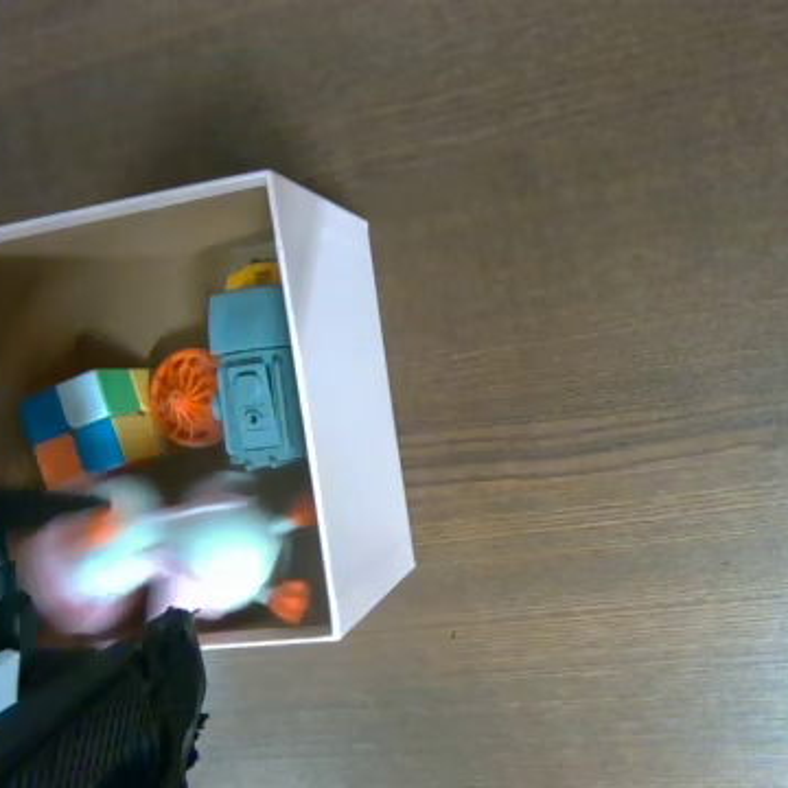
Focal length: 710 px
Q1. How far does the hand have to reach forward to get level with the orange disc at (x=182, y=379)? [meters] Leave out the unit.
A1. 0.263

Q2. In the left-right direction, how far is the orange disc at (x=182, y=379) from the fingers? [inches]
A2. 6.3 left

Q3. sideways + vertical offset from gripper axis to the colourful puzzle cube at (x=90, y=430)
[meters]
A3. 0.197 left and 0.091 down

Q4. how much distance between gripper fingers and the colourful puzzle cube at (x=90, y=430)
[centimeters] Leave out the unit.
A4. 32.1

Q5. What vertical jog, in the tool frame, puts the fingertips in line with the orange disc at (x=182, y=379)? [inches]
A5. 3.0 down

